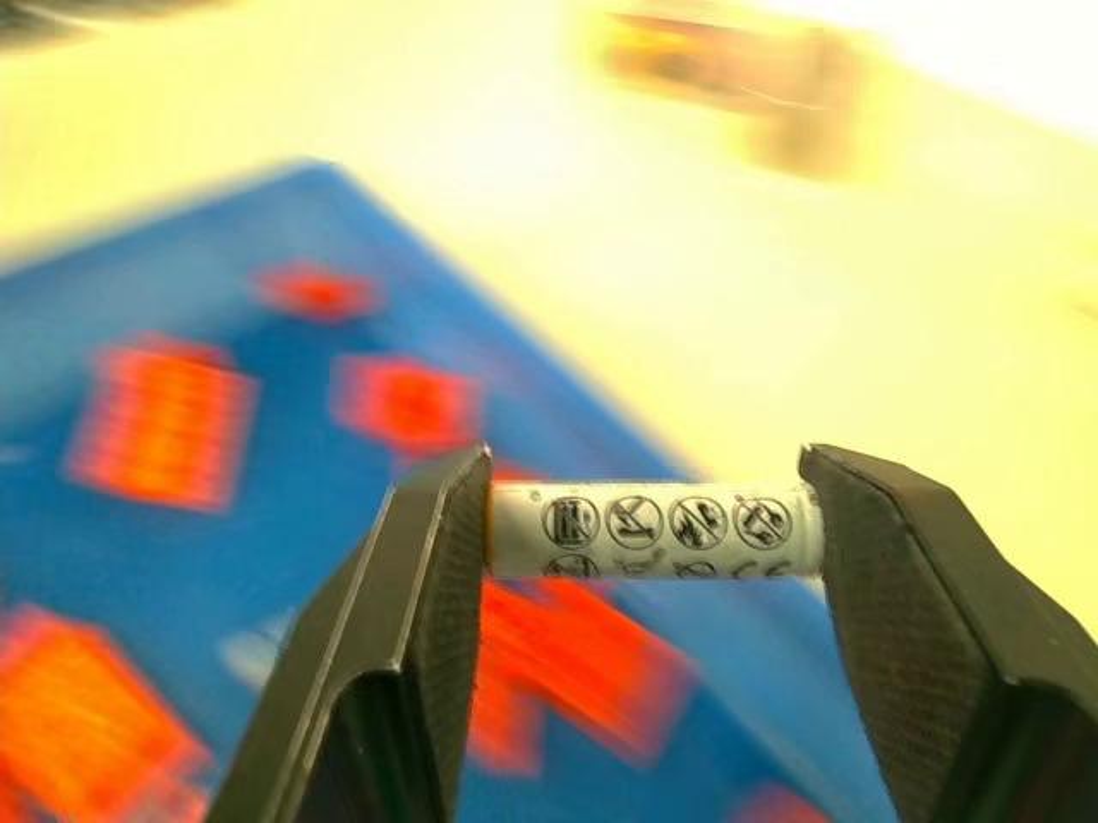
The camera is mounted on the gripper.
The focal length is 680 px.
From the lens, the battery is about 3.7 inches away.
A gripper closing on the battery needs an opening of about 0.5 inches.
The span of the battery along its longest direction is 1.8 inches.
